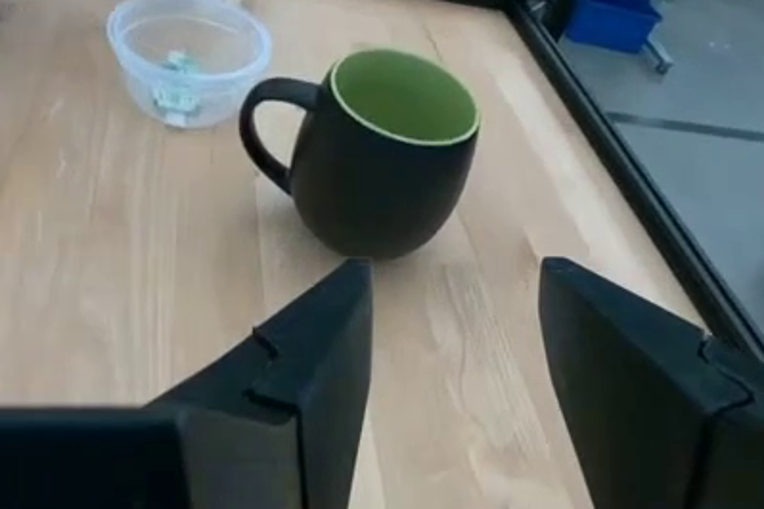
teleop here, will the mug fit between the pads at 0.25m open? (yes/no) Yes
